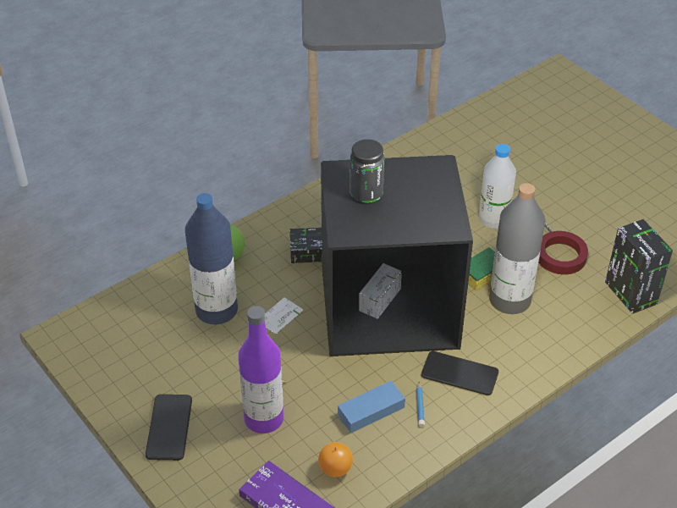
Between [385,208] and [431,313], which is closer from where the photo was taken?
[385,208]

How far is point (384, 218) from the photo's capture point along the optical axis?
7.166 feet

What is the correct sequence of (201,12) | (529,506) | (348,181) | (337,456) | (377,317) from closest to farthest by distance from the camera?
(529,506) → (337,456) → (348,181) → (377,317) → (201,12)

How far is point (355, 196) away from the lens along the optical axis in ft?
7.239

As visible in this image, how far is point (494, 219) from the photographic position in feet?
8.492

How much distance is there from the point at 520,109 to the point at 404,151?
0.332 m

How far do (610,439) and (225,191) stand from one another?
1.449 metres

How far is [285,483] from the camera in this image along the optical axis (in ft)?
6.945

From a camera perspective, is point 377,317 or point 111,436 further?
point 377,317

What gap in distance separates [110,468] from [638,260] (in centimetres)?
148.3

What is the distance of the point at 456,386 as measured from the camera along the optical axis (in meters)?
2.294

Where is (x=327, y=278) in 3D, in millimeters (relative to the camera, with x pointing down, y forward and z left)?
(46, 2227, 20)

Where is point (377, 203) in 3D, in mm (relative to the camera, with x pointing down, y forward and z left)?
(-94, 2211, -72)

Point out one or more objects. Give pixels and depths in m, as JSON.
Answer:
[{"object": "box", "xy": [638, 266], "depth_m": 2.349}, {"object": "block", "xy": [371, 406], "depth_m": 2.227}]

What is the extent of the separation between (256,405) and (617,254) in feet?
2.659

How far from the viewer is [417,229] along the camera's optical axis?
2.164 m

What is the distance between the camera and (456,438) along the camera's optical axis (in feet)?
7.259

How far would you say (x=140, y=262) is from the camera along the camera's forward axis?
140.42 inches
